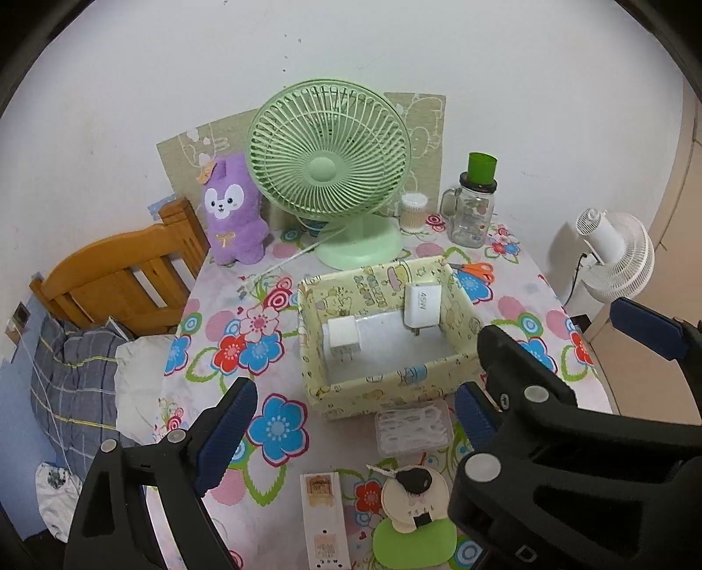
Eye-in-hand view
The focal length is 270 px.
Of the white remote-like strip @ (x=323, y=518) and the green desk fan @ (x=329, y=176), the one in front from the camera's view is the white remote-like strip.
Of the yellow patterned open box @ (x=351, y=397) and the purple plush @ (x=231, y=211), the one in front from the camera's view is the yellow patterned open box.
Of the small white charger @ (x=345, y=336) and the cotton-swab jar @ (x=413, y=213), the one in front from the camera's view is the small white charger.
